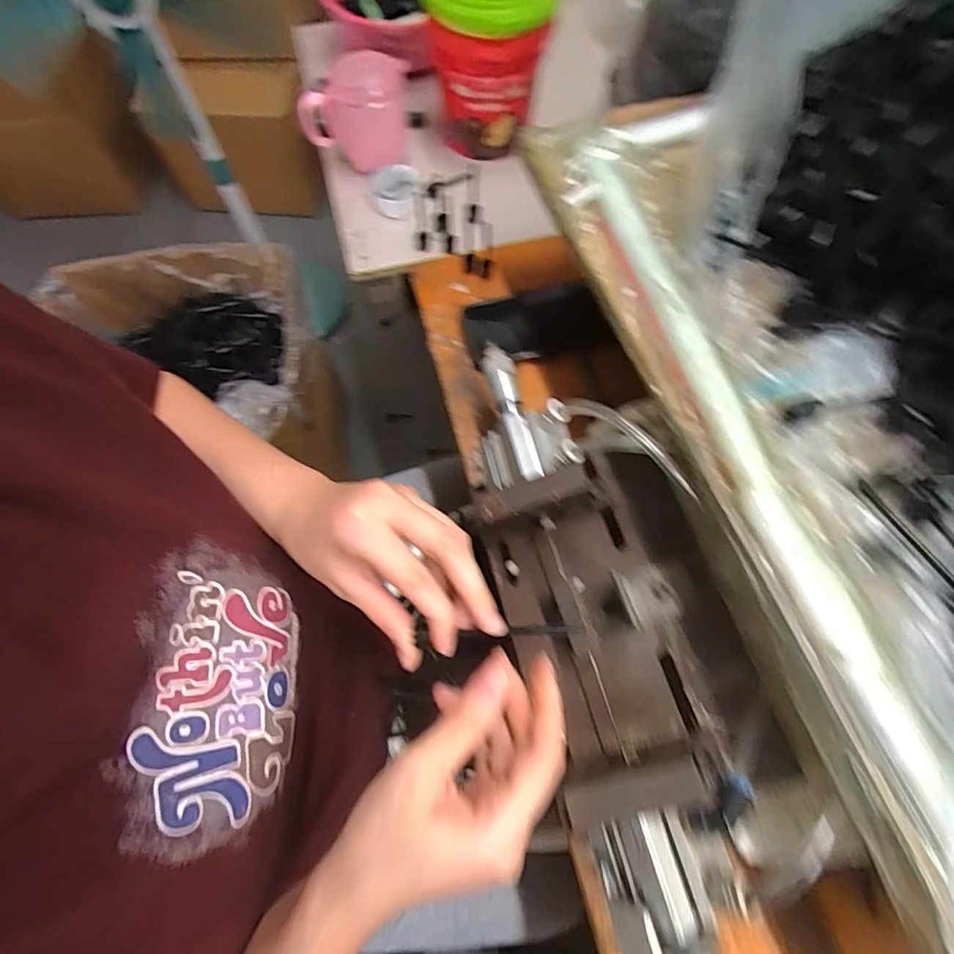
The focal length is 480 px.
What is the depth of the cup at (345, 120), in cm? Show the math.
Endpoints: (359, 50), (359, 173)
Physical size ≈ 13.6 cm
Apparent size = 173 - 50 = 123 px
Distance from the camera = focal length * physical size / apparent size = 480 * 13.6 / 123 = 53.1 cm
